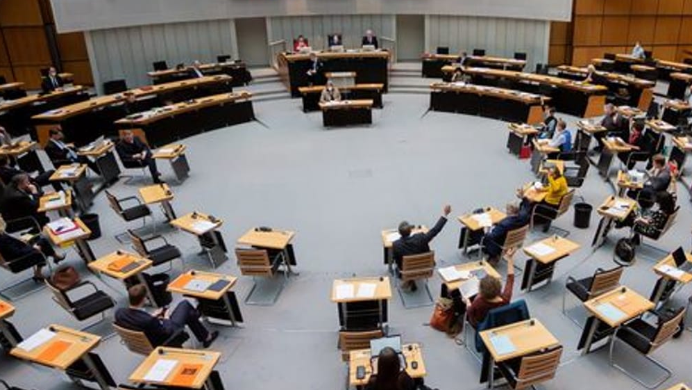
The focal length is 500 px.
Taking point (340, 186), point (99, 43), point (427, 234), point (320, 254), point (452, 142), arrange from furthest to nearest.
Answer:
point (99, 43), point (452, 142), point (340, 186), point (320, 254), point (427, 234)

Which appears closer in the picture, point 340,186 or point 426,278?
point 426,278

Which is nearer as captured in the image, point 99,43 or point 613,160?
point 613,160

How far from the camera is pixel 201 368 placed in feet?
17.5

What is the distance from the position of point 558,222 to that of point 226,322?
6.19m

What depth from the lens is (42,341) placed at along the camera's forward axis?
19.3 ft

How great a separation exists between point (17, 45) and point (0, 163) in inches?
344

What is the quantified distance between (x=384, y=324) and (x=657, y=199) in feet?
17.8

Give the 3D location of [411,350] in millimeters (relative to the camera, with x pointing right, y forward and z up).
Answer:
(726, 5514, -1674)

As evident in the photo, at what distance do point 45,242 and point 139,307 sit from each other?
3.50 m

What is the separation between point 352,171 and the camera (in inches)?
477

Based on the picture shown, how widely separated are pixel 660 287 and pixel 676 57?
1738cm

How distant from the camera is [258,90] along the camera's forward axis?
19322mm

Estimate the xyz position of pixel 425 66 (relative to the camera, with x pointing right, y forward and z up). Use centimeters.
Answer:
(325, 1998, 520)

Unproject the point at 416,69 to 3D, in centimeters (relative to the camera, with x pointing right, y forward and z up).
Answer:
(302, 2116, 538)

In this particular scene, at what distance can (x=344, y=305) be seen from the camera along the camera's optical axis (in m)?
6.43

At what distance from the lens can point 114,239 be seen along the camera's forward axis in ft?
31.2

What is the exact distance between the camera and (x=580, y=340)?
243 inches

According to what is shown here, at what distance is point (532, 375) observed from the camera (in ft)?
17.1

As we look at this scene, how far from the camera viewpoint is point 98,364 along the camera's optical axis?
590cm

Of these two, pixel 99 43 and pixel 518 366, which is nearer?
pixel 518 366

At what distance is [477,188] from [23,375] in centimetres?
835

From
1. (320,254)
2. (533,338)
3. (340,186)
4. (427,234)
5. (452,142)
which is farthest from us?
(452,142)
